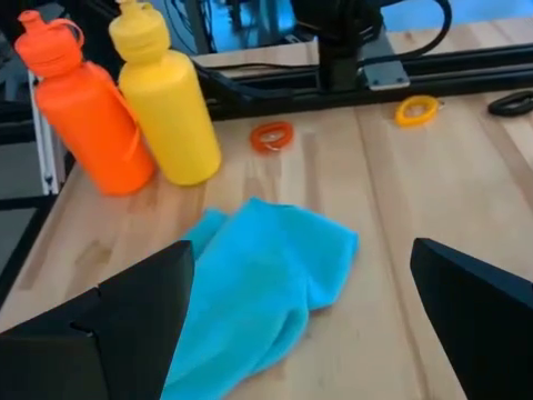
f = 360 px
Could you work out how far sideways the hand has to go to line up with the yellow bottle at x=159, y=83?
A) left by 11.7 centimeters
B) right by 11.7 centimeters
A) left by 11.7 centimeters

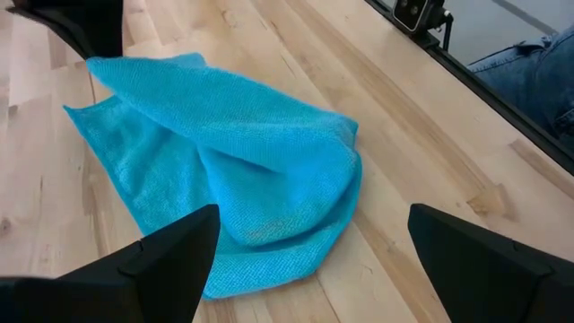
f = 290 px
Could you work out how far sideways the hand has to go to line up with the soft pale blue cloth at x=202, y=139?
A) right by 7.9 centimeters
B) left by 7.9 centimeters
B) left by 7.9 centimeters

